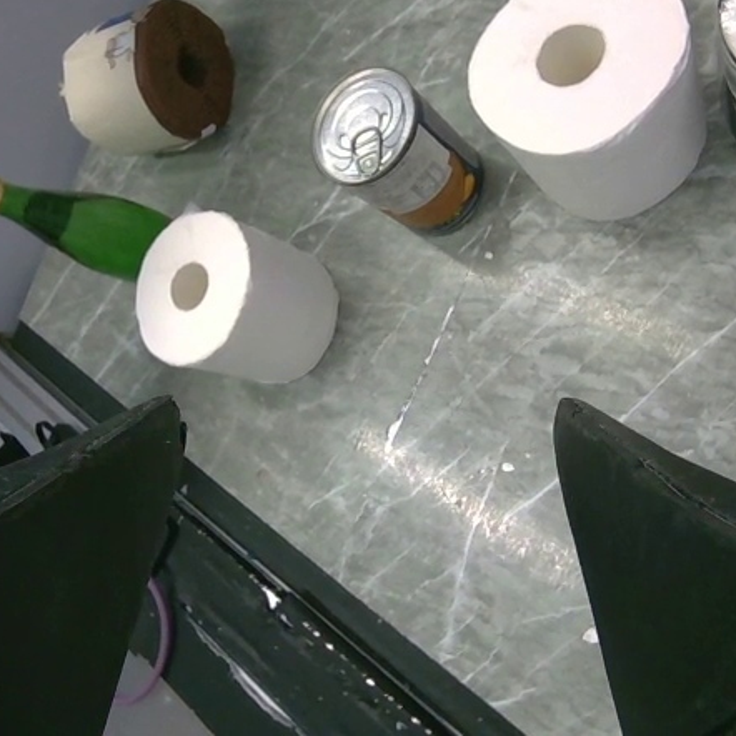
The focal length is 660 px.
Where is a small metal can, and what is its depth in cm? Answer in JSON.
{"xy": [382, 144], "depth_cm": 38.1}
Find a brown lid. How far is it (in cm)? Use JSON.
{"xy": [185, 70], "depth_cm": 57.2}
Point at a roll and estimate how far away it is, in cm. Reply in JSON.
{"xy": [585, 87], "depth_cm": 32.6}
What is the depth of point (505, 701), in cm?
39.3
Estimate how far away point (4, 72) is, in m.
0.663
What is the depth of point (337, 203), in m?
0.527
